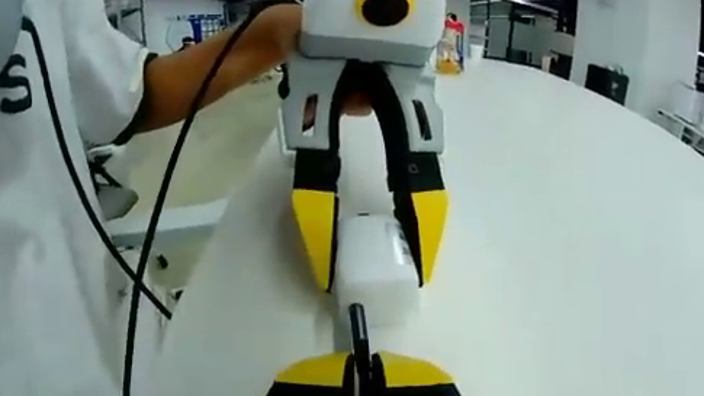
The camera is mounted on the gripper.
Q1. I need the length of the white adapter. Roughly is fine.
A1. 6 cm

Q2. gripper aperture needed for the white adapter?
[A] 4 cm [B] 8 cm
A2. [A] 4 cm

Q3. Give me the depth of the white adapter.
[A] 9 cm [B] 7 cm [C] 13 cm
A3. [C] 13 cm

